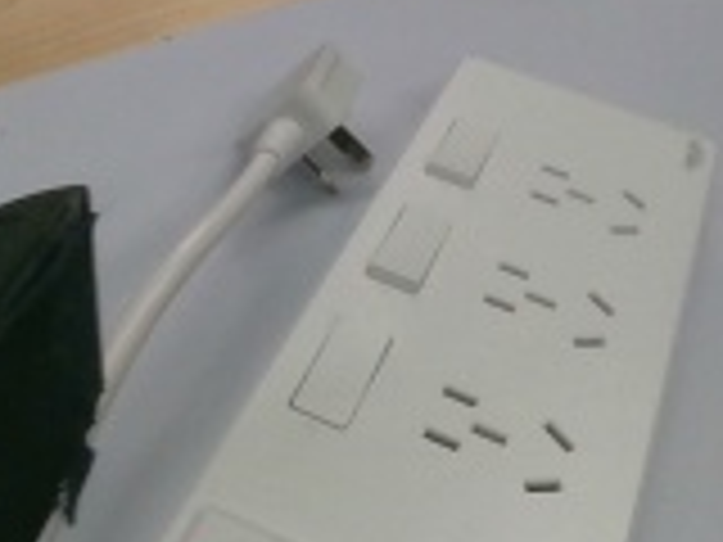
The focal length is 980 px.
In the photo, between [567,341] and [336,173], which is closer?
[567,341]

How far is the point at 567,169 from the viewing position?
28.7 centimetres

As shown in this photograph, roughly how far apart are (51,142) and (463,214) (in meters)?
0.130

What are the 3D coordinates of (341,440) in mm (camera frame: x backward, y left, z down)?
(-214, 5, 36)

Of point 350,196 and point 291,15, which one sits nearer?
point 350,196

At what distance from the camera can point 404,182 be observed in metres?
0.273

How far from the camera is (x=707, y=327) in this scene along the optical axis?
28.8 cm

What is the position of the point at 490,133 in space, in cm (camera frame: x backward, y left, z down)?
(-29.1, -3.8, -4.1)

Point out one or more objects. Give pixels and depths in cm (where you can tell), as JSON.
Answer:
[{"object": "white cable", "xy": [183, 259]}, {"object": "strip", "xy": [445, 413], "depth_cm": 22.3}]

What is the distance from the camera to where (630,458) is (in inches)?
8.78

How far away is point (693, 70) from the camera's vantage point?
1.240ft

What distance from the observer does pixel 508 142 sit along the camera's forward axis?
0.956 feet

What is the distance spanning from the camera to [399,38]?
0.364 metres

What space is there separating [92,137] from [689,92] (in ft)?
0.713

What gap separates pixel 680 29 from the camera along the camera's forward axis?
15.62 inches

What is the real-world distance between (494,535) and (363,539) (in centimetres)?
2.7

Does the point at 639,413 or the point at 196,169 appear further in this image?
the point at 196,169
